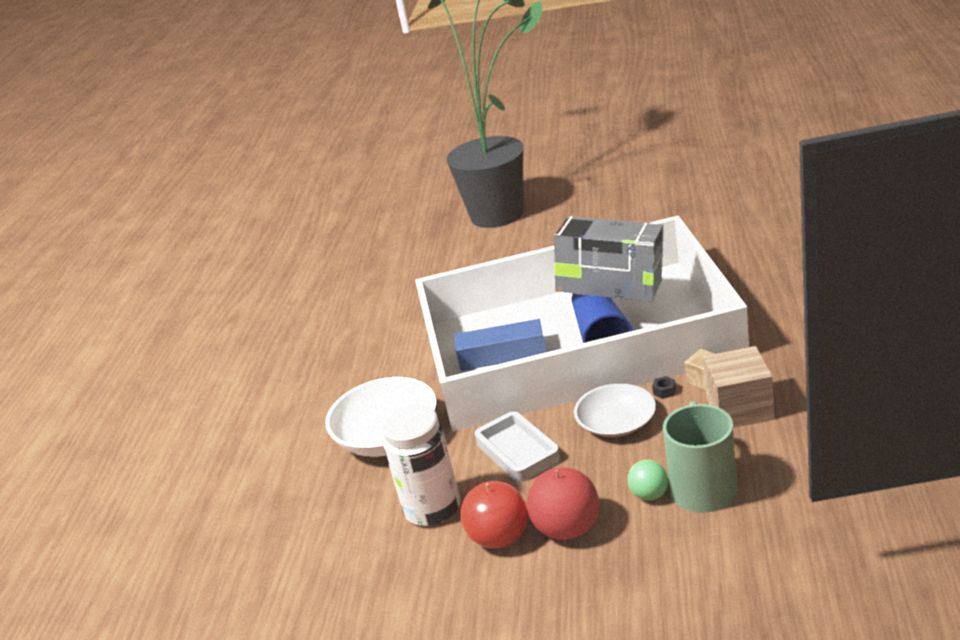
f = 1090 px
**Question:** What's the camera's distance to the box located at (608, 258) (meters)? Just the number.
**Answer:** 1.39

**Question:** depth from camera for the bowl located at (370, 410)
(Unit: meters) Just the number.
**Answer:** 1.38

**Question:** quick check: the spot at (398, 366) or the spot at (273, 17) closer to cam?
**Answer:** spot at (398, 366)

**Question:** Which sits further from the lens, the spot at (838, 116) or the block located at (499, 344)?
**Answer:** spot at (838, 116)

**Question:** How far is the nut located at (664, 387) from where the picture was taken (meters)? Just the number.
**Answer:** 1.31

**Question:** Distance from the box located at (608, 258) to the block located at (499, 344) (meters)? Just the number.
**Answer:** 0.18

**Question:** Estimate how far from the lens the spot at (822, 381) is. (Unit: meters) Just the number.
**Answer:** 0.93

